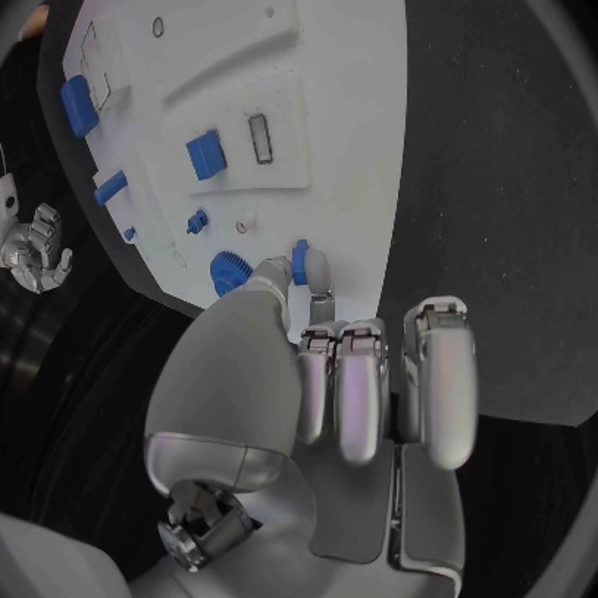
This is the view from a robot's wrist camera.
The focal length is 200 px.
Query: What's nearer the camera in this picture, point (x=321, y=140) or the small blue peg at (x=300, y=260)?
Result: point (x=321, y=140)
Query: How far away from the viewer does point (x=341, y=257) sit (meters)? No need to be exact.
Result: 0.14 m
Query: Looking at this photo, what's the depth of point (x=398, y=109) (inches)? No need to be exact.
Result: 3 in
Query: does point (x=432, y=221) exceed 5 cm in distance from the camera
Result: yes
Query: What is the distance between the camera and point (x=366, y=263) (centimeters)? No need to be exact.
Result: 14 cm
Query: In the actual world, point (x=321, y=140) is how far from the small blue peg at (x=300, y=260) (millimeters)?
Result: 64 mm
